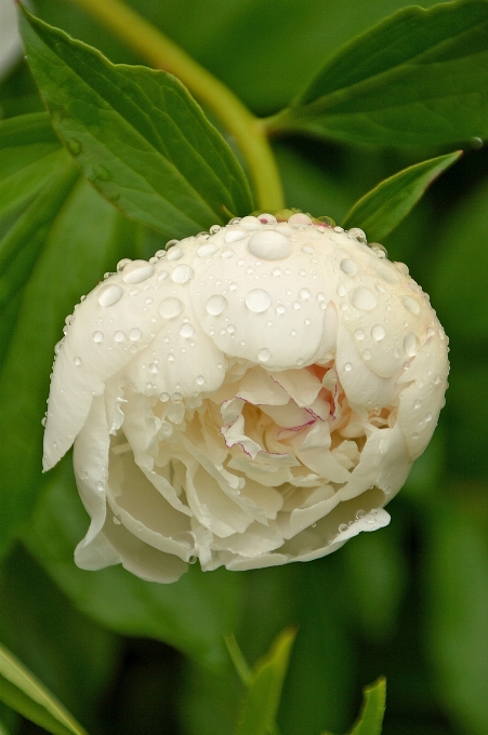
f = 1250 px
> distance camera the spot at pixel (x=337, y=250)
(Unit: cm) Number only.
24.6
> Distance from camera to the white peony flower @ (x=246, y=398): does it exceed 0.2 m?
Yes
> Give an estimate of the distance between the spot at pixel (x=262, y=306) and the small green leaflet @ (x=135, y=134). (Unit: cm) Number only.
5.5
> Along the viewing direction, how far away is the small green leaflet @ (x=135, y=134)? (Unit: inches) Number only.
10.5
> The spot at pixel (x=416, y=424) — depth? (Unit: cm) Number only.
24.8
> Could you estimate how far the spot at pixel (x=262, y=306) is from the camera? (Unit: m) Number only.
0.236
